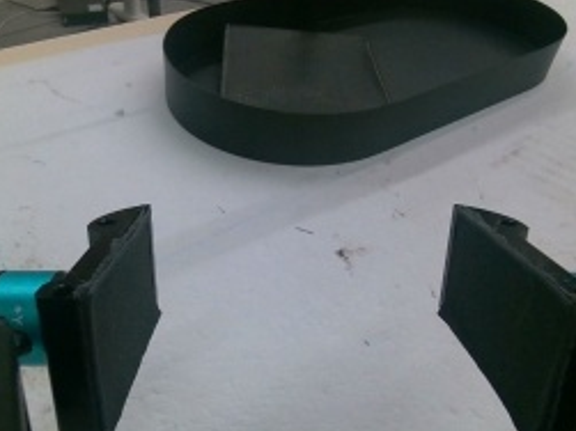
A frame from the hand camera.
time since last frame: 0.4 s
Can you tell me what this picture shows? A gripper's two dark jaws are open over a scuffed white surface, with a dark oval tray holding a flat dark piece just beyond them.
Order point <299, 390> and the black oval tray at <288, 134> by distance to the camera: which is closest? point <299, 390>
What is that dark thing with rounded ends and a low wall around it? It's a black oval tray.
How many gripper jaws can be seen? Two jaws.
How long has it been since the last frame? 0.4 s
How far is the black oval tray at <288, 134> away from point <83, 333>? 183 millimetres
